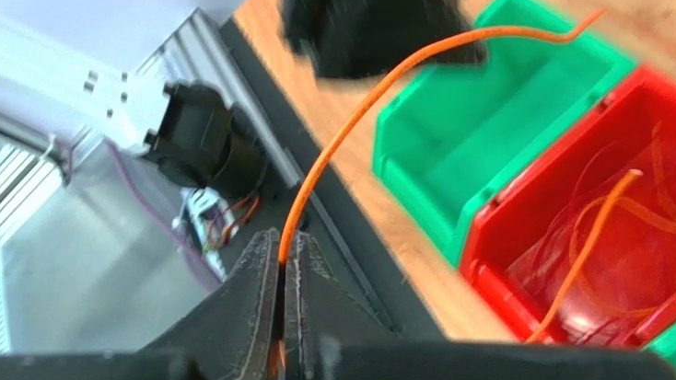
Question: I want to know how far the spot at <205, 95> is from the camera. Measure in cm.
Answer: I'd say 52.9 cm.

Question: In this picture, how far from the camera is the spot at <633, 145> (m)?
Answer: Roughly 0.422 m.

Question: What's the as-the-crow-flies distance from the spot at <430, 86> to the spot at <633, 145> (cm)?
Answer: I get 14.6 cm.

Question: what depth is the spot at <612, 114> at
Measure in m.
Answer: Estimated at 0.387 m.

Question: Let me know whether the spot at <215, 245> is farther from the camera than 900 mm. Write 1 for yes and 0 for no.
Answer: 0

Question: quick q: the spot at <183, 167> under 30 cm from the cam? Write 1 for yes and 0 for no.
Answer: 0

